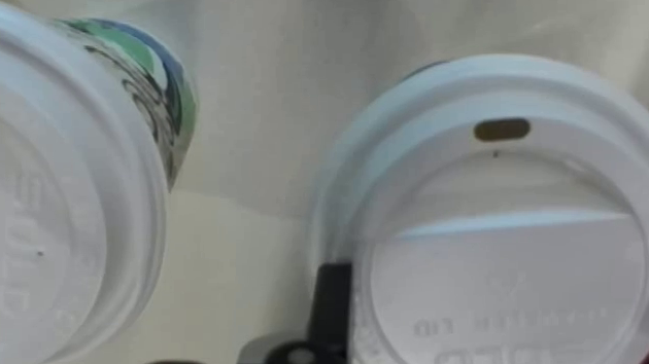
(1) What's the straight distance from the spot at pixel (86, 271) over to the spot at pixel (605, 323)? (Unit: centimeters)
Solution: Around 11.4 centimeters.
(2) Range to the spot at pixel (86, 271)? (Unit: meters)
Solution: I'd say 0.166 meters.
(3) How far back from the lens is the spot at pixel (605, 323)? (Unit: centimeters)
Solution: About 16.2 centimeters.
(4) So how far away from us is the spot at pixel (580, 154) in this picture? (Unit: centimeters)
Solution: Roughly 14.9 centimeters from the viewpoint.
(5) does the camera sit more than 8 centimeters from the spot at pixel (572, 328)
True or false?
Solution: true
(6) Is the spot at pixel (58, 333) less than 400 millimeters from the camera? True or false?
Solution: true
